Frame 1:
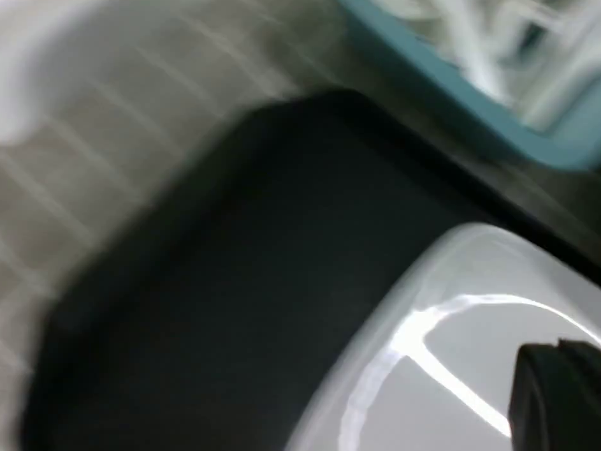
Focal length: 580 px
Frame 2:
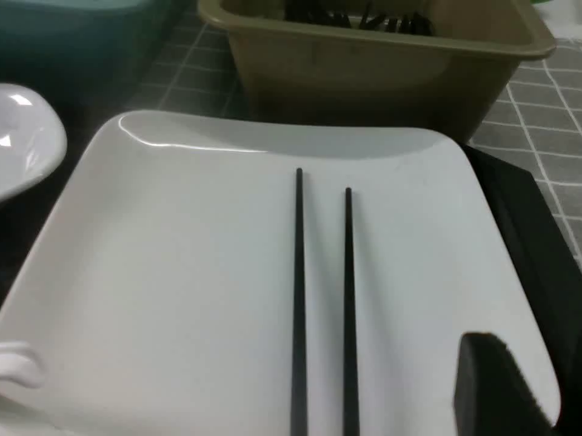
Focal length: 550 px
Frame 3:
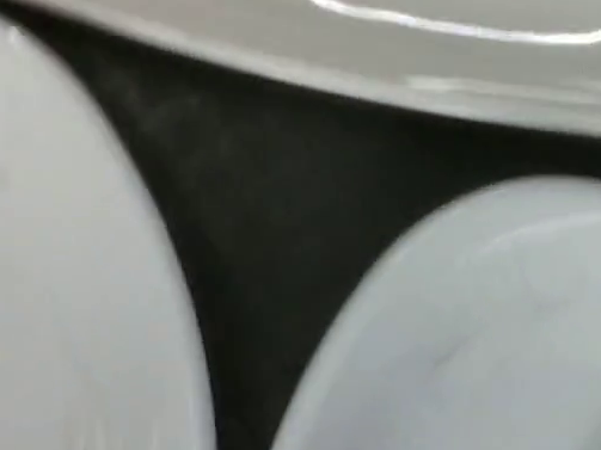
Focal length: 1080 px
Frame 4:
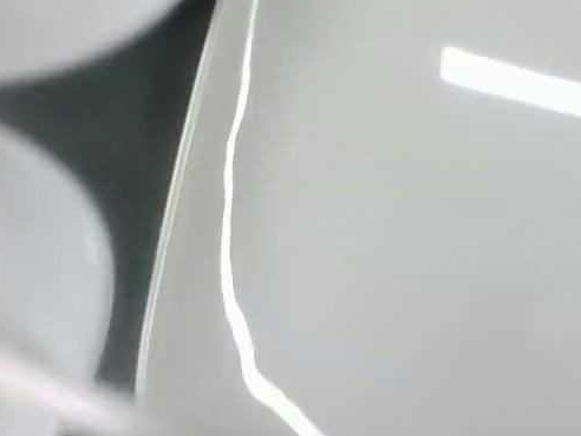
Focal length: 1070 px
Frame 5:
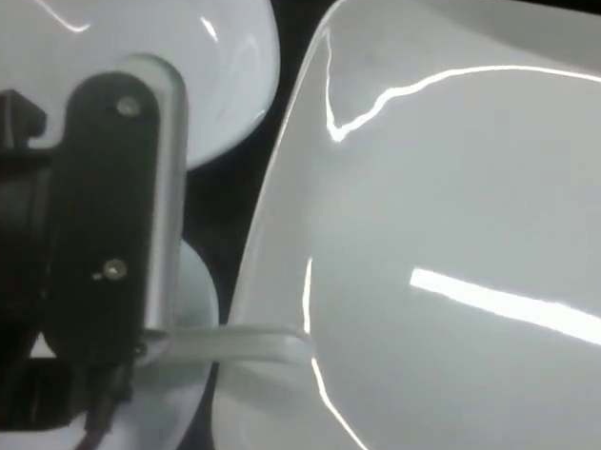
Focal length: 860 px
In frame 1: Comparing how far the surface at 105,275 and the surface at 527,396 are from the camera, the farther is the surface at 105,275.
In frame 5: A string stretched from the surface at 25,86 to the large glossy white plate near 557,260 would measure 24.4 cm.
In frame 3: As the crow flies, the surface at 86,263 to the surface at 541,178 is 8.4 cm.
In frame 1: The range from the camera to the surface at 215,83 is 41.3 cm.
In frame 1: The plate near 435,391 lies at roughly 36.1 cm from the camera.
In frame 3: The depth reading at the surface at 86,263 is 19.4 cm.
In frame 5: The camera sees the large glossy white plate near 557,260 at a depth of 35.8 cm.
